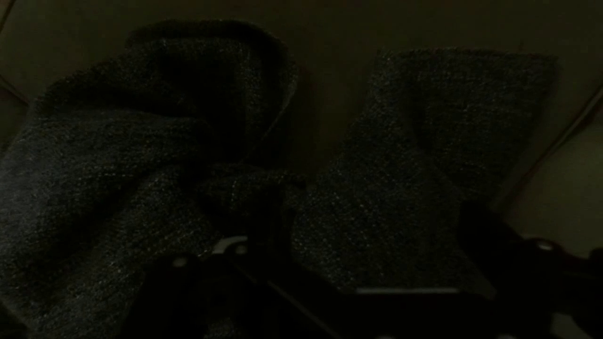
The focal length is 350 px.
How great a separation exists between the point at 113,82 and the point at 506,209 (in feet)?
1.114

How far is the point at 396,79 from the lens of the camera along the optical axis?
26.0 centimetres

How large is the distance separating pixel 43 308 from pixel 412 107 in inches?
12.07

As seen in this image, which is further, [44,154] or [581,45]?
[581,45]

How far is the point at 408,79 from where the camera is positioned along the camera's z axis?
0.278 metres

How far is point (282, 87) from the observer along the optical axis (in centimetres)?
28.6

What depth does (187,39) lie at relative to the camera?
10.66 inches

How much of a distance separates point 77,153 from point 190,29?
0.404ft

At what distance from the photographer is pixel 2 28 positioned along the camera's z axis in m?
0.389

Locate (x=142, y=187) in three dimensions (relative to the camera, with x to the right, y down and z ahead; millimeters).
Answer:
(-104, 10, 225)

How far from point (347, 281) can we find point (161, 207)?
0.125 metres

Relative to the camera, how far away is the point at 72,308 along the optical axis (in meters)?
0.234

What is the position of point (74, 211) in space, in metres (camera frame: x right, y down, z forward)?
(-0.143, 0.025, 0.217)

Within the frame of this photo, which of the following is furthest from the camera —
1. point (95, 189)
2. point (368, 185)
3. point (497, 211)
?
point (497, 211)

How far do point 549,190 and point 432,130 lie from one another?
10.5cm

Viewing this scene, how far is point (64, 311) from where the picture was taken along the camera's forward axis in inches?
9.28

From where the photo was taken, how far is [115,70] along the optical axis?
0.886 ft

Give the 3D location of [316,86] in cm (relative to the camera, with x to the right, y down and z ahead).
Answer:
(1.1, -7.3, 30.1)

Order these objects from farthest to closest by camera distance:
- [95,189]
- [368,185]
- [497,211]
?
[497,211], [368,185], [95,189]

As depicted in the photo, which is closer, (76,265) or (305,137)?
(76,265)

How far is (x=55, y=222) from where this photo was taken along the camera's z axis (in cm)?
21.6

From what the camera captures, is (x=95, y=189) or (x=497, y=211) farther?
(x=497, y=211)

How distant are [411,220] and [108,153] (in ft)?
0.667
